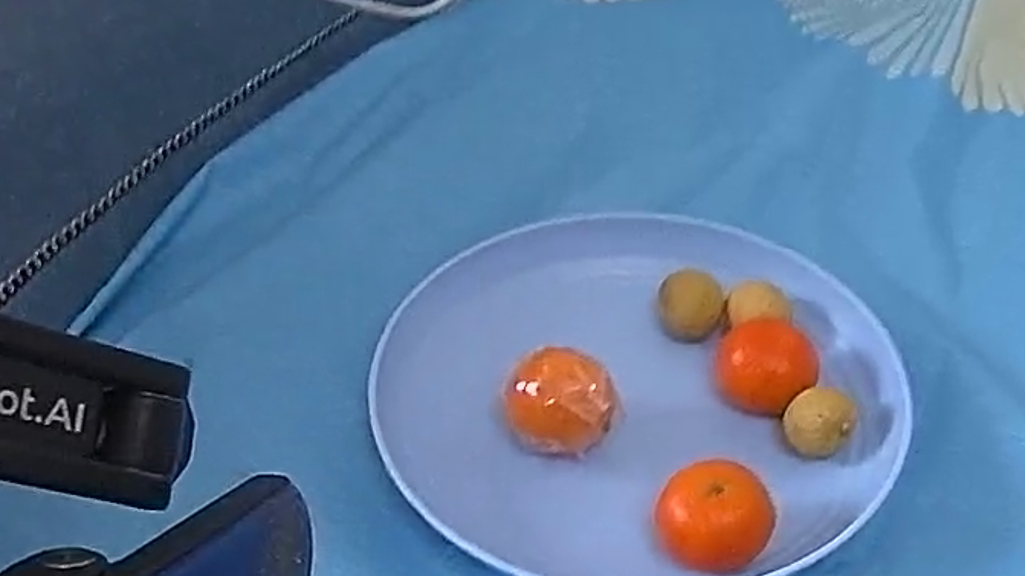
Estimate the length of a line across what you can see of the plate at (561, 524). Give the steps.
Physical span ≈ 19.3 cm
Opposite edges: (370, 410), (911, 410)
Apparent span = 911 - 370 = 541 px
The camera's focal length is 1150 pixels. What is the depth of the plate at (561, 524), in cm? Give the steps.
Distance from the camera = focal length × physical span / apparent span = 1150 × 19.3 / 541 = 41.0 cm
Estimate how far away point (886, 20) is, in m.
0.66
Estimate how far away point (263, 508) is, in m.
0.12
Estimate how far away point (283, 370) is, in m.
0.42
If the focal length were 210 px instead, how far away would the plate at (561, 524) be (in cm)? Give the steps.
Distance from the camera = focal length × physical span / apparent span = 210 × 19.3 / 541 = 7.5 cm
